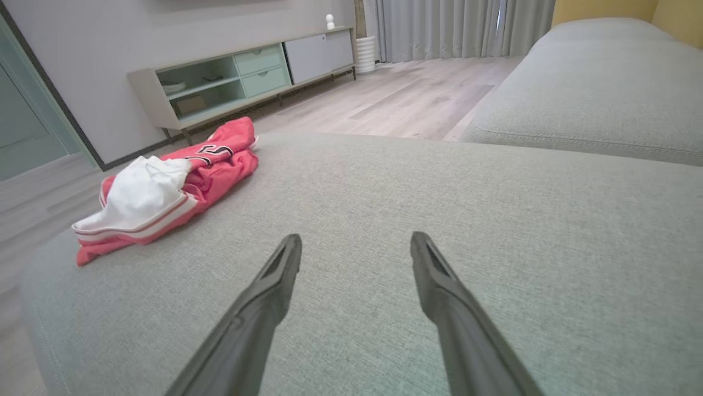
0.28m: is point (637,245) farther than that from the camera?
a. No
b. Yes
a. No
